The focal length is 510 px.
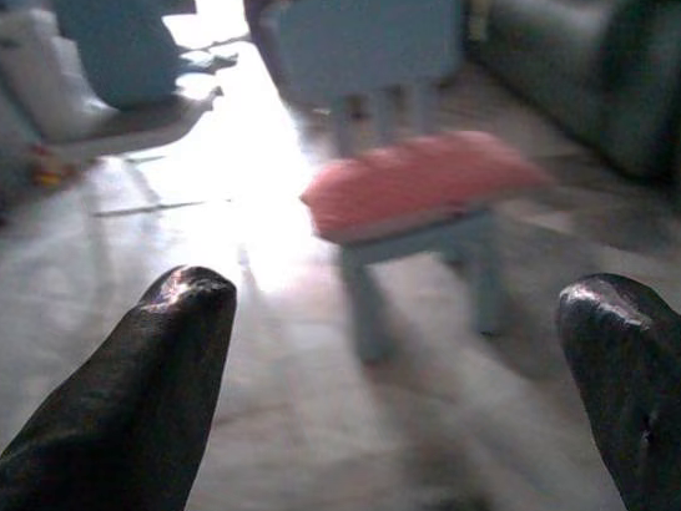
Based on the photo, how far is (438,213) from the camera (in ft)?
2.86

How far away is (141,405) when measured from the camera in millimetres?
65

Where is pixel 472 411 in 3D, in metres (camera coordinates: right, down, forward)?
(0.239, 0.283, 0.901)

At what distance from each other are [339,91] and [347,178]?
196 millimetres

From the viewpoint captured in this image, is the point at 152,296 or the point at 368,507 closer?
the point at 152,296

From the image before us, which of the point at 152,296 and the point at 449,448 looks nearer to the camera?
the point at 152,296

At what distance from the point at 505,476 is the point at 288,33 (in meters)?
0.87

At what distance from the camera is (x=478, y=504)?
80.3 cm

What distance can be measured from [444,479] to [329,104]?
2.382ft

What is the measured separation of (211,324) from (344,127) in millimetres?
981

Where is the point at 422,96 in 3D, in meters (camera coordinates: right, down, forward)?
(0.166, -0.320, 1.024)

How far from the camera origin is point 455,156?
934 mm

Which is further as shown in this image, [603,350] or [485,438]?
[485,438]

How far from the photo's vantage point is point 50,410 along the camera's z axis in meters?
0.06

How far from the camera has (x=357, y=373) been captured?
1.02 m

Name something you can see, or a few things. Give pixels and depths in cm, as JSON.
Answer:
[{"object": "pillow", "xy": [415, 183], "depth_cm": 88.9}]

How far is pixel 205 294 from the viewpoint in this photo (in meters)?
0.09

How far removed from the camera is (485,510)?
2.617 ft
